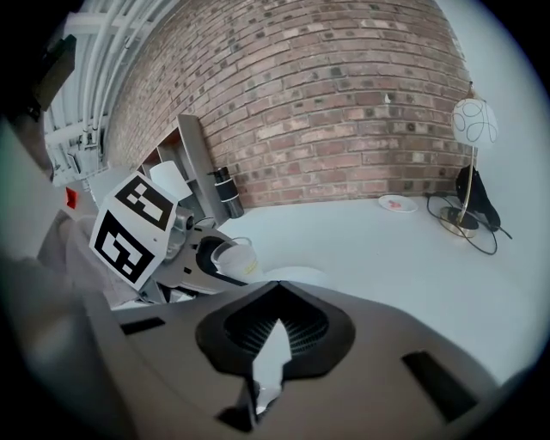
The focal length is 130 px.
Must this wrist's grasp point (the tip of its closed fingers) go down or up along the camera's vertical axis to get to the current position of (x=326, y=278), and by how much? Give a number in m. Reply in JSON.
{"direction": "down", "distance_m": 0.063}

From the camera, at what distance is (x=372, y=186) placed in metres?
0.464

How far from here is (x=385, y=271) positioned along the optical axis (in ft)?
0.719

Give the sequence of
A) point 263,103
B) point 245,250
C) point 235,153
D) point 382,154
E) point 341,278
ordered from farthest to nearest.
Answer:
point 235,153, point 263,103, point 382,154, point 341,278, point 245,250

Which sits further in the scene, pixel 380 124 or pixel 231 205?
pixel 231 205

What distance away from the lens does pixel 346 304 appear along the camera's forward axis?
0.197 feet

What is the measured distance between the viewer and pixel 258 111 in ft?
1.460

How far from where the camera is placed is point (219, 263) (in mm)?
143

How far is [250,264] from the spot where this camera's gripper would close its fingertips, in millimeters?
51

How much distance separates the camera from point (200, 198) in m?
0.790

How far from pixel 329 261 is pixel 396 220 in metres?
0.278

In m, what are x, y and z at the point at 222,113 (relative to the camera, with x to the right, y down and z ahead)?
(-0.263, -0.498, 0.482)

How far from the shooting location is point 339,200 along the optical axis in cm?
54.0

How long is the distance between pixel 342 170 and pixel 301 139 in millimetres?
205

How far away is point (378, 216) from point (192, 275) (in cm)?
50.7

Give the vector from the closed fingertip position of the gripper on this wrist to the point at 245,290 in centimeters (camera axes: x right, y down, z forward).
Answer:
(-1.9, 0.2, -1.5)

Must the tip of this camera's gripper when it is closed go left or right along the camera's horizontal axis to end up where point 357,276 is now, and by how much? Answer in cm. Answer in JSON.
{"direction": "right", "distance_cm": 17.3}

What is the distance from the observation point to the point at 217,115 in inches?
19.40

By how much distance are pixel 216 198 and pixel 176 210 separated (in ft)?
1.930

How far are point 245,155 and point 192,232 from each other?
20.41 inches

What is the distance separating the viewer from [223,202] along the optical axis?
0.591 meters

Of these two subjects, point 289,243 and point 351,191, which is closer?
point 289,243

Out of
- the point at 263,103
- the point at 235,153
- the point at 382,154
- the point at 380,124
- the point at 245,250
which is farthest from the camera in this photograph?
the point at 235,153

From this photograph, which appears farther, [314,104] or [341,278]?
[314,104]

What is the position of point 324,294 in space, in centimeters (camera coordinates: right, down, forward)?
(3.1, 5.1, 7.8)

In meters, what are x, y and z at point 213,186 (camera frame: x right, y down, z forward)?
(-0.344, -0.171, 0.639)

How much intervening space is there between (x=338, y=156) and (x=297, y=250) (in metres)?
0.390
